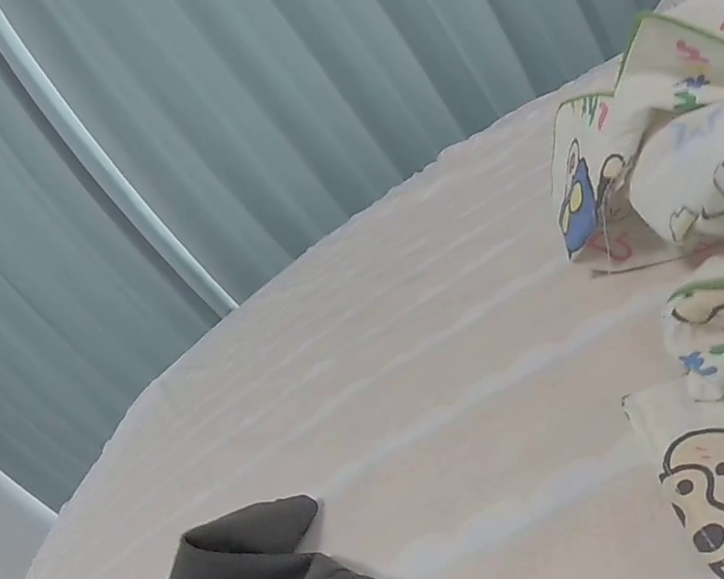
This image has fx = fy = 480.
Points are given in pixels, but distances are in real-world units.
Calculate the distance from point (x=662, y=381) to point (x=187, y=93). No need to be exact. Tell me briefly.

Somewhere around 1.47 metres.

Please tell me the depth of point (x=187, y=93) as seen from the camera. No need to be exact. Tell me briefly.

Roughly 1.37 metres.

ok so point (x=662, y=381) and point (x=387, y=539), which one is further away from the camera in this shot
Tell me briefly.

Point (x=387, y=539), I'd say.

Can you tell how far point (x=232, y=166) is from the camera? No need to be exact. Tell me briefly.

Point (x=232, y=166) sits about 1.43 metres away.

How much distance lies between point (x=232, y=166) and point (x=198, y=404), point to point? No need to be exact. Tell me briefly.

About 0.92 metres.

I'd like the distance from the camera to point (x=168, y=116). No need to be exact. Tell me briefly.

That's 1.40 metres.

Say which is more distant from the camera: point (x=198, y=404) or point (x=449, y=334). Tell me briefly.

I'd go with point (x=198, y=404).

Give the 3D distance separating point (x=387, y=539) and point (x=168, y=116). No need to be exact. Tell me briefly.

My estimate is 1.46 metres.

